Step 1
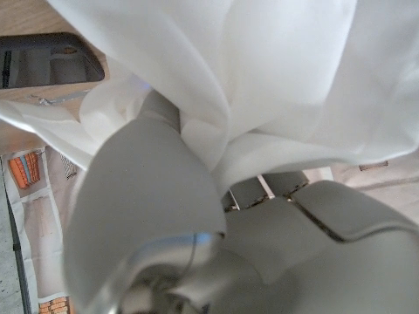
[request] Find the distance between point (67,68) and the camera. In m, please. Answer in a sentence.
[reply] From the lens, point (67,68) is about 0.230 m away.
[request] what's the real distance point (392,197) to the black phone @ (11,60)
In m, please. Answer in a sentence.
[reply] Point (392,197) and the black phone @ (11,60) are 0.662 m apart.
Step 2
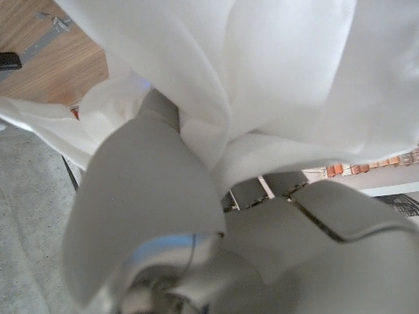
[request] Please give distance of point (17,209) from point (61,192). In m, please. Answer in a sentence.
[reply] In the real scene, point (17,209) and point (61,192) are separated by 0.147 m, point to point.
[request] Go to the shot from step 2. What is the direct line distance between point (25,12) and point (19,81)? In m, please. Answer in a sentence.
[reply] The segment joining point (25,12) and point (19,81) has a length of 0.232 m.
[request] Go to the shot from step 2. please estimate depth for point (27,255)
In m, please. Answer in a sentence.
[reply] The depth of point (27,255) is 0.689 m.
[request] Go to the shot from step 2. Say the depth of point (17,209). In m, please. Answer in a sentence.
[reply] The depth of point (17,209) is 0.687 m.
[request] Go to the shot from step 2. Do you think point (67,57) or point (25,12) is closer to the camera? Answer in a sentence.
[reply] Measured from the camera, the closer of point (67,57) and point (25,12) is point (25,12).
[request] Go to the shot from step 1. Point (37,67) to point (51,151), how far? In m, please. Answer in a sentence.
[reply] In the real scene, point (37,67) and point (51,151) are separated by 0.588 m, point to point.
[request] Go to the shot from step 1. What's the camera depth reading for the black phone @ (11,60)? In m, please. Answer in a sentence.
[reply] The black phone @ (11,60) appears at a camera distance of 0.200 m.
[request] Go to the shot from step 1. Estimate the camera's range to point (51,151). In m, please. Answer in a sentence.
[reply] The picture puts point (51,151) at a depth of 0.670 m.
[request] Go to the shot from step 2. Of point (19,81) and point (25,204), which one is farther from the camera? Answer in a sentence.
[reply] Out of point (25,204) and point (19,81), the one further from the camera is point (25,204).
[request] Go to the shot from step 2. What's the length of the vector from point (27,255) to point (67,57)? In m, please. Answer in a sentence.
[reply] The direct distance between point (27,255) and point (67,57) works out to 0.738 m.
